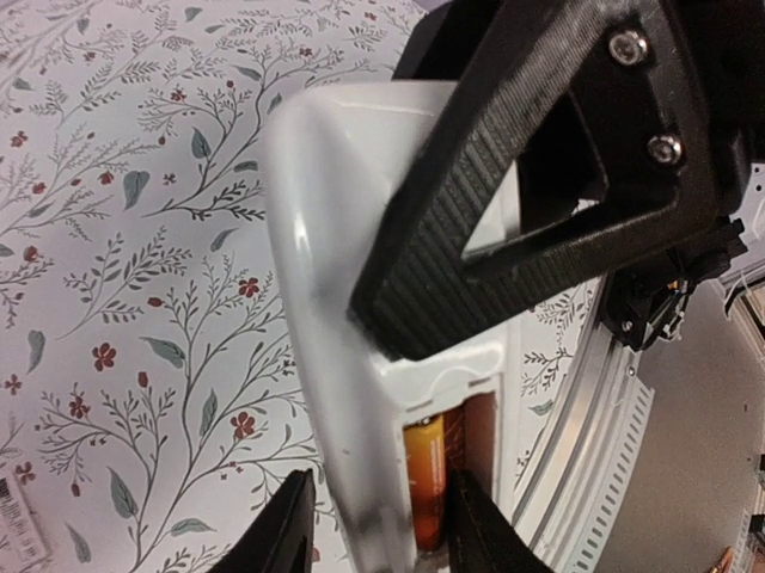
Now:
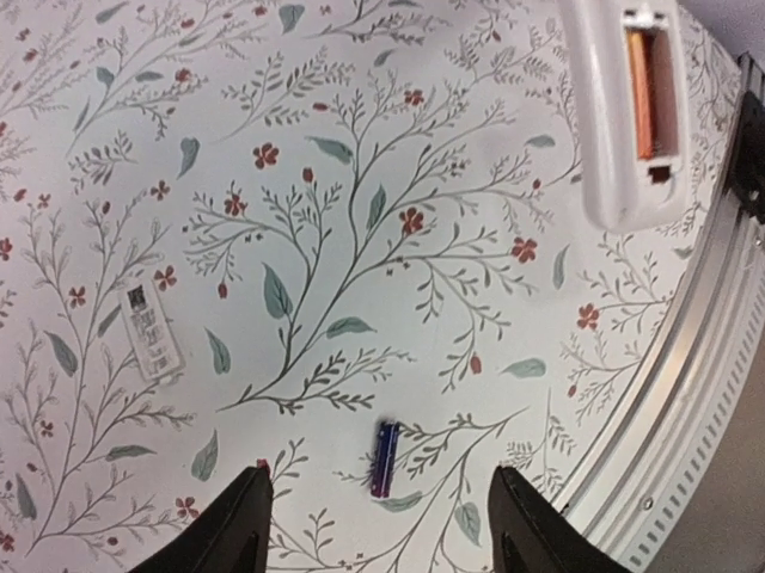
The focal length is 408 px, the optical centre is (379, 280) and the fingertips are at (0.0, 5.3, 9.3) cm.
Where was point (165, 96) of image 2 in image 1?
[14, 277]
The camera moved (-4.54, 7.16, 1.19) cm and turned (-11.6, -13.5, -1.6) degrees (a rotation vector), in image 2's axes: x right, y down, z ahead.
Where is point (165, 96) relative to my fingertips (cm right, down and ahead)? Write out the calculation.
In image 1: (14, 277)
Lens distortion: too large to triangulate
Depth ≈ 23.0 cm
Right of the camera ≈ -14.4 cm
Down from the camera ≈ -12.4 cm
From the fingertips = (right, down, depth) − fingertips = (-14.4, -12.4, 23.0) − (0.0, 5.3, 9.3) = (-14.4, -17.7, 13.7) cm
Between the fingers? no
